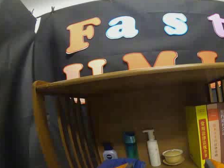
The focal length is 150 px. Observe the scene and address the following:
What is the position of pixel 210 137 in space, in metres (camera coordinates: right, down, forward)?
(0.342, 0.222, 0.437)

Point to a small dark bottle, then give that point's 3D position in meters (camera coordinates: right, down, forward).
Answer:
(110, 152), at (-0.028, 0.342, 0.630)

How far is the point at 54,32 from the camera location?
1267 mm

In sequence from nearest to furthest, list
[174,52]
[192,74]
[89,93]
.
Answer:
[192,74] → [89,93] → [174,52]

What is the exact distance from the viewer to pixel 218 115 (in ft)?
1.486

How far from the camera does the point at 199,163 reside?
1.480 feet

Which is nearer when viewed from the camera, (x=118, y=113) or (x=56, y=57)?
(x=118, y=113)

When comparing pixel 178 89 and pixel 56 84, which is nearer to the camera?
pixel 56 84

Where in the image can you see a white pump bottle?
(153,148)

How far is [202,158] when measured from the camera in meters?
0.426

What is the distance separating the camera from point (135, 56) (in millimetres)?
1105

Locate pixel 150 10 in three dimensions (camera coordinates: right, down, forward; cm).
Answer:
(27.2, -75.0, 120.1)

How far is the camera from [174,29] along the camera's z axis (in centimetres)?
112.6

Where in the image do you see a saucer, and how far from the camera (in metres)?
(178,163), 0.532 metres

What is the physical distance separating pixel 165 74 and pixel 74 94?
351 millimetres

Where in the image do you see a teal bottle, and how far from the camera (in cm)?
(130, 144), 61.8 cm

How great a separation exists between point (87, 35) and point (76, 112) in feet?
2.711

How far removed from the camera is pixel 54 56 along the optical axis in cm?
121.2

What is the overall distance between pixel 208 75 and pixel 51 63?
1147mm

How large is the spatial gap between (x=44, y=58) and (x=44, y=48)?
0.110m

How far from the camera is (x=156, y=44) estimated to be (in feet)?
3.648
